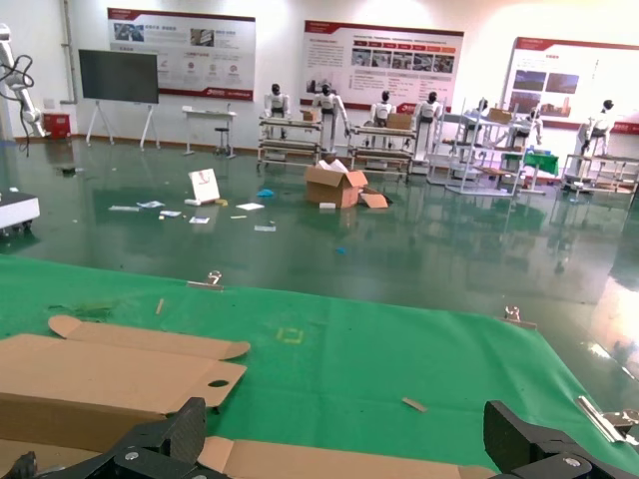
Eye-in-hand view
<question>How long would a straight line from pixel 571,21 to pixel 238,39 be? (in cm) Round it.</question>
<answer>Roughly 367 cm.</answer>
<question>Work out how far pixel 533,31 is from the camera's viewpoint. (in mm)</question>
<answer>Roughly 4081 mm.</answer>
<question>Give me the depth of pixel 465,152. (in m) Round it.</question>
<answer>Roughly 4.50 m.</answer>
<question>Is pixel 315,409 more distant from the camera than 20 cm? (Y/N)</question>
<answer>Y.</answer>
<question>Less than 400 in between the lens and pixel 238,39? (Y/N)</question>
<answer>Y.</answer>
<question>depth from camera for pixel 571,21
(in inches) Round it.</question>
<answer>Roughly 157 in.</answer>
